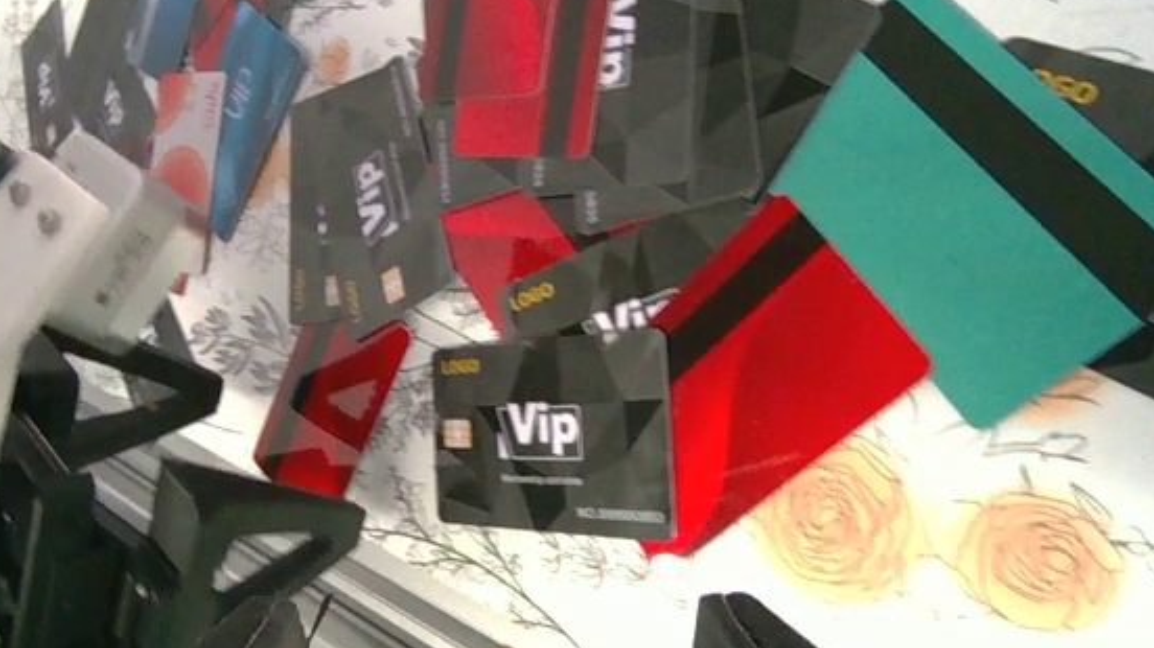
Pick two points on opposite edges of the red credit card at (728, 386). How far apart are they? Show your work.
Real size ≈ 5.2 cm
Edges: (662, 311), (801, 470)
Size in the image = √((801 - 662)² + (470 - 311)²) = 211 px
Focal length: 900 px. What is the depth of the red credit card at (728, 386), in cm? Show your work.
Depth = focal length · real size / size in the image = 900 · 5.2 / 211 = 22.2 cm
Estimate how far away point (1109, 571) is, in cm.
16.6
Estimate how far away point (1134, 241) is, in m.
0.17
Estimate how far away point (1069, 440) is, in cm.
17.1
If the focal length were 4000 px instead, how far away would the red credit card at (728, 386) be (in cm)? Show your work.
Depth = focal length · real size / size in the image = 4000 · 5.2 / 211 = 98.6 cm
